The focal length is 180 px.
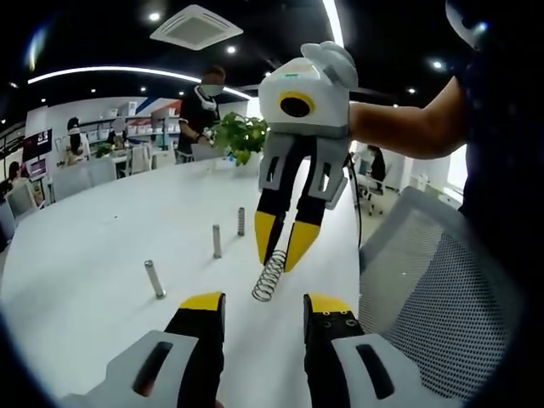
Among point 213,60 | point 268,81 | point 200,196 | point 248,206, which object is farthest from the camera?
point 213,60

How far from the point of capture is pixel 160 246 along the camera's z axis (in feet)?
0.96

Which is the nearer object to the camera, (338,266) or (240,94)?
(338,266)

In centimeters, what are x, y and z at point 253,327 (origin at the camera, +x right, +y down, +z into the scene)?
(-1.7, 13.2, 17.1)

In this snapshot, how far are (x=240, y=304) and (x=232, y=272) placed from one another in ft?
0.21

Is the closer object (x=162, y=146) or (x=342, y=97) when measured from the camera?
(x=342, y=97)

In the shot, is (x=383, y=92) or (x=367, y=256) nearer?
(x=367, y=256)

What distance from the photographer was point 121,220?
36.6 cm

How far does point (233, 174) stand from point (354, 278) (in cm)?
80.2

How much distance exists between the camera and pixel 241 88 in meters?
4.56

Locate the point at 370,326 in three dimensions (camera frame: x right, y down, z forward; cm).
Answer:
(14.1, 16.2, 18.1)

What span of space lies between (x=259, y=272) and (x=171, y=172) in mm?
932

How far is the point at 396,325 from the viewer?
0.15 metres

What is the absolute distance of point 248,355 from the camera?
0.14m

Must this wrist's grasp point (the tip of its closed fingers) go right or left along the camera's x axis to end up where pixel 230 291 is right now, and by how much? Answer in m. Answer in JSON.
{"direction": "left", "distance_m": 0.054}

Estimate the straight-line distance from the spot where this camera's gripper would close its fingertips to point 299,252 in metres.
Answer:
0.04

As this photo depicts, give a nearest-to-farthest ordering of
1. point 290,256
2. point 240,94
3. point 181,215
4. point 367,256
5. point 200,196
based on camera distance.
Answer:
1. point 290,256
2. point 367,256
3. point 181,215
4. point 200,196
5. point 240,94

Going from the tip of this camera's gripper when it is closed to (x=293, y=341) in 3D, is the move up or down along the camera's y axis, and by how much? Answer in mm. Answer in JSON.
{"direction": "down", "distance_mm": 83}

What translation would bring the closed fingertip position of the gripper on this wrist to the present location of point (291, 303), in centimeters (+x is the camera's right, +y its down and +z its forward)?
(2.7, 6.1, 9.4)

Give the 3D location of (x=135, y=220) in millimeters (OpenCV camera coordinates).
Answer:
(-345, 27, 376)

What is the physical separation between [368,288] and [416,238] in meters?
0.12

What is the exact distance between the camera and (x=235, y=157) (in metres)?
0.82

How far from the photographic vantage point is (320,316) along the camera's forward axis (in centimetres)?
7.9

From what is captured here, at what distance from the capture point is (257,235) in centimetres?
16.2

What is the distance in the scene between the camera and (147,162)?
2.26 meters

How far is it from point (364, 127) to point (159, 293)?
0.36 meters

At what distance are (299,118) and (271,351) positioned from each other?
0.731 ft
